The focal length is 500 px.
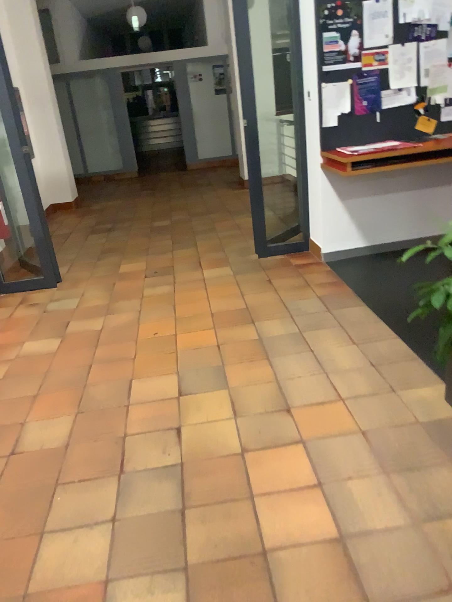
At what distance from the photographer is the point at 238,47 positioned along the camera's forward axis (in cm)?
407

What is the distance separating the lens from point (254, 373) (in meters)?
2.62

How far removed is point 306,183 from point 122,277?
1.76 metres

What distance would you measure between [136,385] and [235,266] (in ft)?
6.27

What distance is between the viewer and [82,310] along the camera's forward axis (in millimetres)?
3713

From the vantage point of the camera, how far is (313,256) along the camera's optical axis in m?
4.31

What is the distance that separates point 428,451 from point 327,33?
293cm

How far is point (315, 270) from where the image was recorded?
398 centimetres

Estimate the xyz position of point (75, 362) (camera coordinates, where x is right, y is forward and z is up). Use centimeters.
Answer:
(-88, 295, -40)

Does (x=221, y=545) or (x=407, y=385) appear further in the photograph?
(x=407, y=385)

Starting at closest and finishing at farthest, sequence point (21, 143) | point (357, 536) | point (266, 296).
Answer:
point (357, 536)
point (266, 296)
point (21, 143)

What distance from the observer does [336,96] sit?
3699mm

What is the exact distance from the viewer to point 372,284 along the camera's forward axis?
3568mm

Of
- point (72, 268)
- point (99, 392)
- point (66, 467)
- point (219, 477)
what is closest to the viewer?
point (219, 477)

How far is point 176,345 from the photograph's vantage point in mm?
3012

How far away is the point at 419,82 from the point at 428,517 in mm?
3148

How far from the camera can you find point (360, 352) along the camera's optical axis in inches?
106

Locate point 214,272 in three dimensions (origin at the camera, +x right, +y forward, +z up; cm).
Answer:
(-9, 418, 18)

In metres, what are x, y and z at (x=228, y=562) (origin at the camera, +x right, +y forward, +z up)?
(0.01, 1.57, -0.84)

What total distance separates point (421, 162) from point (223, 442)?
102 inches

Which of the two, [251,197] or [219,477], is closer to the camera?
[219,477]

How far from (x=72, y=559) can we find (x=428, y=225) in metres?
3.60

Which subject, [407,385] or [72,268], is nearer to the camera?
[407,385]
